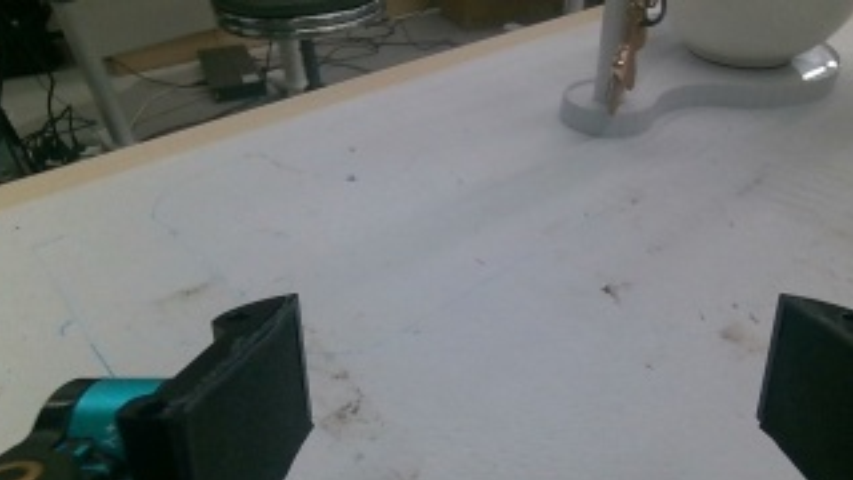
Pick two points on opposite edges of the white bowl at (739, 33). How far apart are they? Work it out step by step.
Physical span ≈ 9.8 cm
Edges: (678, 33), (833, 33)
Span in the image = 833 − 678 = 155 px
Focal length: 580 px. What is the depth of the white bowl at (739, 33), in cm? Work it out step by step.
Distance = focal length × physical span ÷ span in the image = 580 × 9.8 ÷ 155 = 36.7 cm
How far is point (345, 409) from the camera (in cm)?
19.8
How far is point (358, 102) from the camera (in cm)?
38.9
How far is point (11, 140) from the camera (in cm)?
124.6
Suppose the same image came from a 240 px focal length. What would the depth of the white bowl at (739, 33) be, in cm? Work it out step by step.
Distance = focal length × physical span ÷ span in the image = 240 × 9.8 ÷ 155 = 15.2 cm
